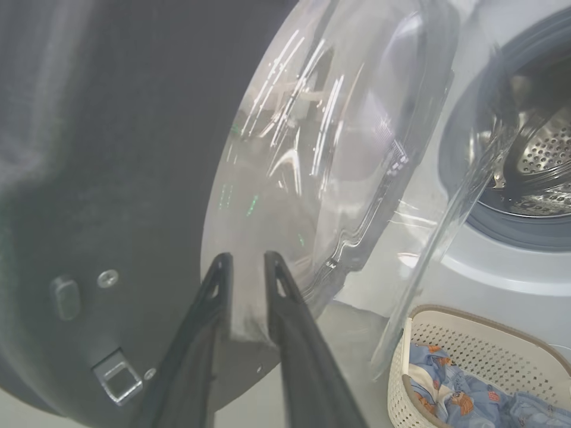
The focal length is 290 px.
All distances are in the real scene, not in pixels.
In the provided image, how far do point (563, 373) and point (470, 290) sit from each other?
0.653ft

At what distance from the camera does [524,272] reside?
52.1 cm

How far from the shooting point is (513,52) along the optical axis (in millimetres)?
356

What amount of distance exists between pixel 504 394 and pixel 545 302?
0.21 meters

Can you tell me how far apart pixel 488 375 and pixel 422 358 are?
0.15m

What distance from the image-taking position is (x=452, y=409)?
0.50 metres

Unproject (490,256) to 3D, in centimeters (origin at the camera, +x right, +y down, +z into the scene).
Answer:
(34.2, 7.1, 52.4)

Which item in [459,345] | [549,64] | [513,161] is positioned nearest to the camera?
[549,64]

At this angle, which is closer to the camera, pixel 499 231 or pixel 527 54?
pixel 527 54

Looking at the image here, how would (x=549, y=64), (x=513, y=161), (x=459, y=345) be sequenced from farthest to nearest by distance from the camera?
(x=459, y=345) > (x=513, y=161) > (x=549, y=64)

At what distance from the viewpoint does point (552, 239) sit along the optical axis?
1.587 feet

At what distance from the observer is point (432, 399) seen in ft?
1.71

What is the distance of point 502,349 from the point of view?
588 mm

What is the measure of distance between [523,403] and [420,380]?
0.18m

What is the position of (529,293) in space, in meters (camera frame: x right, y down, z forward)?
(0.407, 0.134, 0.523)

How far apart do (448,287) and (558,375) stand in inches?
8.90

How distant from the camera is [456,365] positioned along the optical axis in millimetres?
598

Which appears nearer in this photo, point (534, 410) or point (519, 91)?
point (519, 91)

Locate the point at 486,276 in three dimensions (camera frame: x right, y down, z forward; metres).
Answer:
(0.347, 0.108, 0.543)

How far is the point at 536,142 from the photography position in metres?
0.43

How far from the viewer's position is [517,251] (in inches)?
19.90

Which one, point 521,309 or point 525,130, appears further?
point 521,309

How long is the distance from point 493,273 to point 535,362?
0.19 meters
